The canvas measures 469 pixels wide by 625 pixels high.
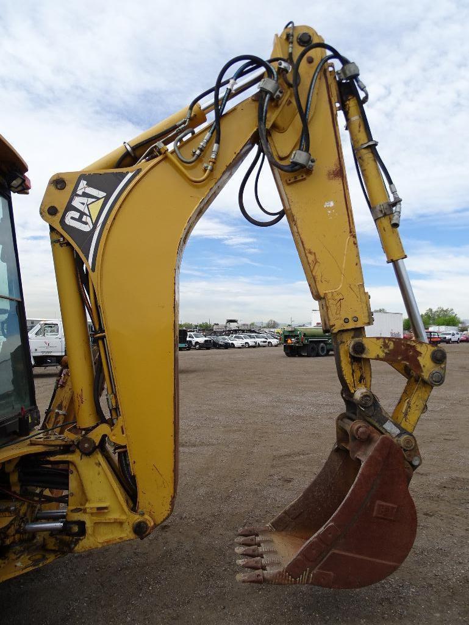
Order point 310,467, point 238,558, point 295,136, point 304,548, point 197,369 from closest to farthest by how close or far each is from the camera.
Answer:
point 304,548 → point 295,136 → point 238,558 → point 310,467 → point 197,369

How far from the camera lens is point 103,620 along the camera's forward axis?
259cm

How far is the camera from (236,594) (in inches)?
111

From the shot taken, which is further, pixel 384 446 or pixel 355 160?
pixel 355 160

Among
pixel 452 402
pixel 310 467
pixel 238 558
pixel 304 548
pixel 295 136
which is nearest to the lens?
pixel 304 548

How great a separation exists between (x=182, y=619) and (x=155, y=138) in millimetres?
2829

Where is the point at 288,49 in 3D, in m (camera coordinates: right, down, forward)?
(0.32, -1.58, 2.70)

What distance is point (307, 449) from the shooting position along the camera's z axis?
20.1 ft

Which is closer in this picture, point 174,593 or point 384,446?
point 384,446

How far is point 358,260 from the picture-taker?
8.70ft

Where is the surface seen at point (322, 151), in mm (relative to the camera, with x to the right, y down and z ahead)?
(528, -968, 2707)

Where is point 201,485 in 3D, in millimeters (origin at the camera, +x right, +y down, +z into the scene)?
(-352, 1846, 4812)

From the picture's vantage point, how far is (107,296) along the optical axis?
2477 millimetres

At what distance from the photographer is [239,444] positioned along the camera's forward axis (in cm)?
644

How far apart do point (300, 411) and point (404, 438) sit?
6558mm

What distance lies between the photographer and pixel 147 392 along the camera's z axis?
8.02ft

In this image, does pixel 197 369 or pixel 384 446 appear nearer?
pixel 384 446

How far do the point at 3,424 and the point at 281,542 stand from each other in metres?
1.80

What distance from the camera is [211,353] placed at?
30.2 meters

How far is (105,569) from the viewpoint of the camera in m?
3.15

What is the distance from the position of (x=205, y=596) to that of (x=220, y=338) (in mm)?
37960

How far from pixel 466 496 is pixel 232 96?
4.19 m

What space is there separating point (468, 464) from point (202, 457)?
10.6 feet
